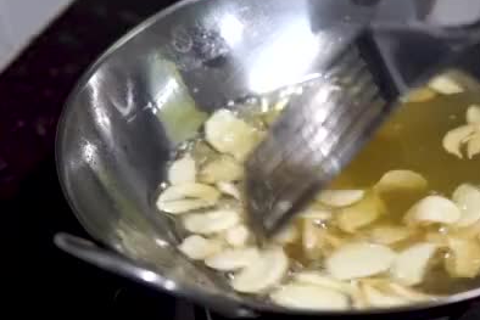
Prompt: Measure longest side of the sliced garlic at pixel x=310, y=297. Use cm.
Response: 3.5 cm

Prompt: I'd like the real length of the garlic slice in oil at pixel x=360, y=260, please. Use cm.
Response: 3.3 cm

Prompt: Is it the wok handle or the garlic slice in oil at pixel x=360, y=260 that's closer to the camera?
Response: the wok handle

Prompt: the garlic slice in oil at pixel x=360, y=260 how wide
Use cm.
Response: 1.6 cm

